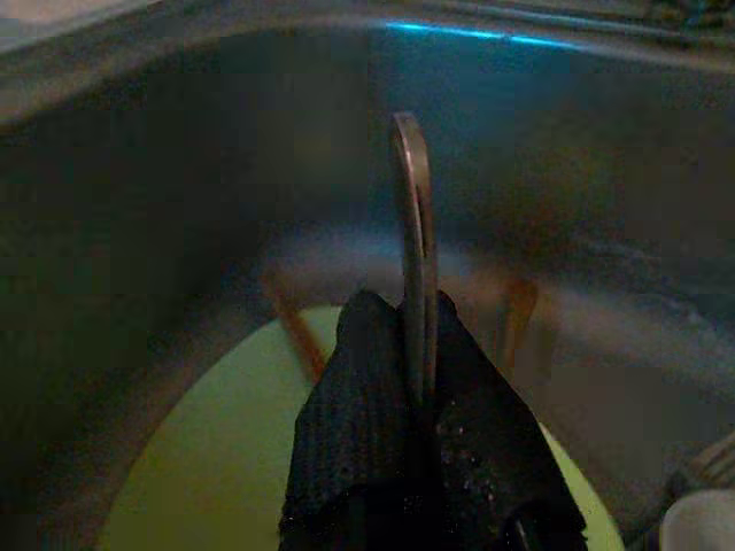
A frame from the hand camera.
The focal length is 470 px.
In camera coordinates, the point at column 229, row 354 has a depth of 10.2 in.
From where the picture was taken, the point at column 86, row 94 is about 7.1 in away.
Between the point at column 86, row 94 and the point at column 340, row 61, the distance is 5.0 in.
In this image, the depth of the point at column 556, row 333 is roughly 11.7 in.
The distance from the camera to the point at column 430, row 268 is 2.6 in.
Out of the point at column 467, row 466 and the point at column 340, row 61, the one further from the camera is the point at column 340, row 61.
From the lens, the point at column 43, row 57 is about 7.2 in away.
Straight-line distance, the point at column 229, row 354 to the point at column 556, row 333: 8.0 in.
